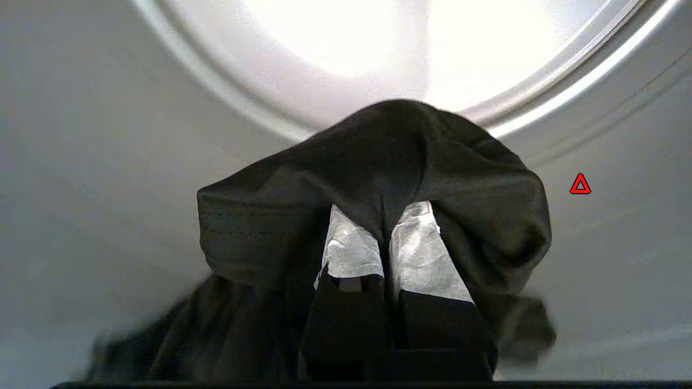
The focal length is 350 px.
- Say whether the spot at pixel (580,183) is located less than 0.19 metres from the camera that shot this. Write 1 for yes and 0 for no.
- 0
